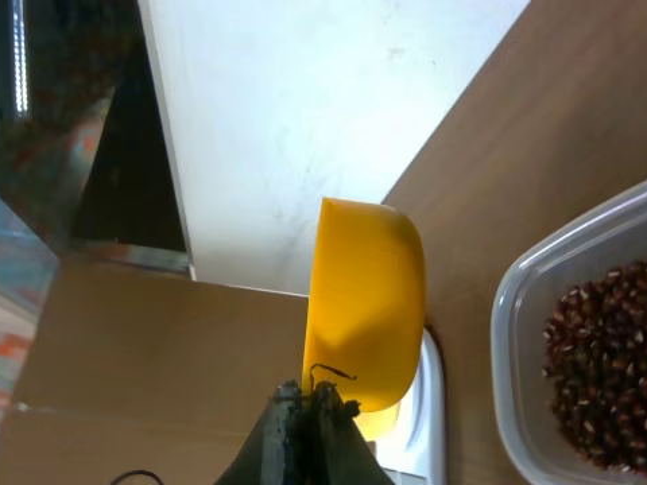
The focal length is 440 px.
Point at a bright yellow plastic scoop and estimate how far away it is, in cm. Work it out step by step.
Location: (367, 287)
Opposite edges: (310, 301), (423, 312)
Size in pixels = √((423 - 310)² + (312 - 301)²) = 114 px
True size ≈ 2.9 cm
Distance from the camera = focal length × true size / size in pixels = 440 × 2.9 / 114 = 11.2 cm
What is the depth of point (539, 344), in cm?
24.2
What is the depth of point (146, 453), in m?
1.117
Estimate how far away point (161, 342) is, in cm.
122.8
